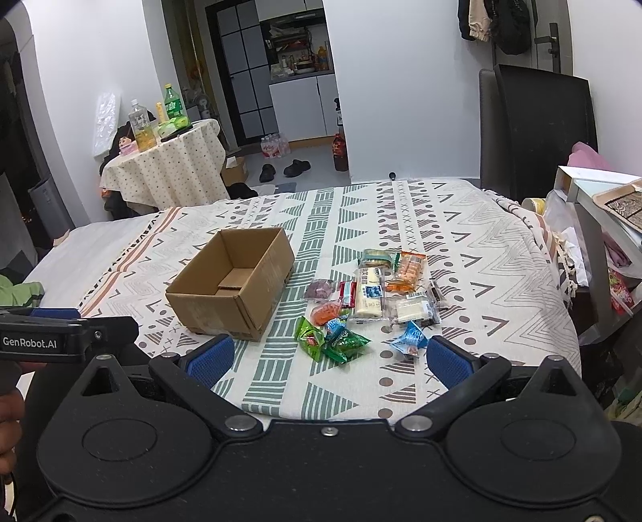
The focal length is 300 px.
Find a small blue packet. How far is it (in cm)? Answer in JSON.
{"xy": [411, 337], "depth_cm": 38.8}
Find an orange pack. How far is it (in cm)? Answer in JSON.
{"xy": [407, 271], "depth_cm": 51.6}
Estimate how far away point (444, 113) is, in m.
1.485
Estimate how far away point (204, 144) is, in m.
1.126
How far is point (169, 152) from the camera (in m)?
1.017
